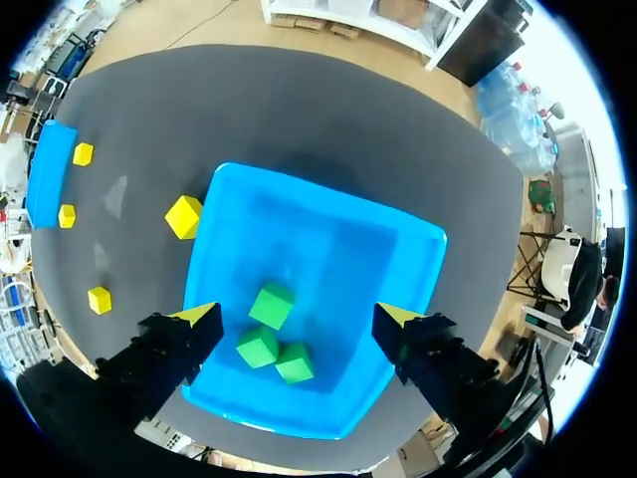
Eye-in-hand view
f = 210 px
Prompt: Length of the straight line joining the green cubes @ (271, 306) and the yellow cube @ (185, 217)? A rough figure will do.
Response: 11 cm

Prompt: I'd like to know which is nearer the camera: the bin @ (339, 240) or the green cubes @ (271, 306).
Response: The green cubes

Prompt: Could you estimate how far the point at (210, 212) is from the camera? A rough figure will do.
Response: 13 cm

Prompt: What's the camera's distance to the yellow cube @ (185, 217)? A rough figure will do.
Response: 17 cm

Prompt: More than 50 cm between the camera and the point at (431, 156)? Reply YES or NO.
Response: NO

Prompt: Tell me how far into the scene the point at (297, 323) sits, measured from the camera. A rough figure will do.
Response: 20 cm

